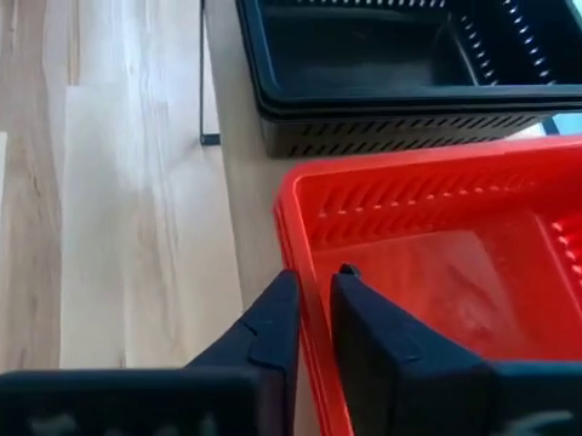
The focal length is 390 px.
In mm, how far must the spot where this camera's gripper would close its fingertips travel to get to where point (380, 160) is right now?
43

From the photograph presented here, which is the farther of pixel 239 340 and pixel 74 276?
pixel 74 276

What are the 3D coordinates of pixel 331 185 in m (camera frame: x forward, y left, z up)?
(0.121, -0.012, 0.010)

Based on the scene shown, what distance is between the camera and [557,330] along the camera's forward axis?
0.182 metres

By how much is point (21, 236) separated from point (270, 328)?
0.299 m

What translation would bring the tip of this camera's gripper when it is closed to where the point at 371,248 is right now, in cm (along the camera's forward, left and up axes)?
(6.2, -2.8, 0.6)

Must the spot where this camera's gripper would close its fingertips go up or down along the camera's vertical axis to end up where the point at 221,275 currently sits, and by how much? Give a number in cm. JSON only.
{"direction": "down", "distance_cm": 2.7}

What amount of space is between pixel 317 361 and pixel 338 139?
0.101 metres

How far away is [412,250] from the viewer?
176 millimetres

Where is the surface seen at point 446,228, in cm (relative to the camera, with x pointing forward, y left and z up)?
(18.1, -7.1, -0.5)

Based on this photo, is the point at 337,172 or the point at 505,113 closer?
the point at 337,172

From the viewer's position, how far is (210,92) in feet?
1.215

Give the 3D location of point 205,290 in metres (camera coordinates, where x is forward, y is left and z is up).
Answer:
(0.307, 0.068, -0.057)

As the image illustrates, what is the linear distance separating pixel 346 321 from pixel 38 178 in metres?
0.316

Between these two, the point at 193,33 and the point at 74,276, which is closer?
the point at 74,276

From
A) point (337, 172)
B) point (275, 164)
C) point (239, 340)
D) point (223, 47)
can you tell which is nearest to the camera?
point (239, 340)

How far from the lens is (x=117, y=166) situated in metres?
0.328

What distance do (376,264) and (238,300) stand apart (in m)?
0.167

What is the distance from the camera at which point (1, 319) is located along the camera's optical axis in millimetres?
267

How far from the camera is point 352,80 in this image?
212 mm

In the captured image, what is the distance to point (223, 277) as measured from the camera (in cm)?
31.4

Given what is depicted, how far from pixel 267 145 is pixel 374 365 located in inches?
5.00

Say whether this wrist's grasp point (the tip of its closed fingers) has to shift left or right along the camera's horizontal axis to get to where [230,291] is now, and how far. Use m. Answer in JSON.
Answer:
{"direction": "left", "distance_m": 0.055}

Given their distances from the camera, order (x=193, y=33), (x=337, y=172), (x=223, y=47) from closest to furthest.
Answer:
(x=337, y=172) → (x=223, y=47) → (x=193, y=33)

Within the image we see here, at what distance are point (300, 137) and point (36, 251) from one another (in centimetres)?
24.1

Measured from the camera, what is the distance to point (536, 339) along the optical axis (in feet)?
0.585

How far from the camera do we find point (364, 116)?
14.8 centimetres
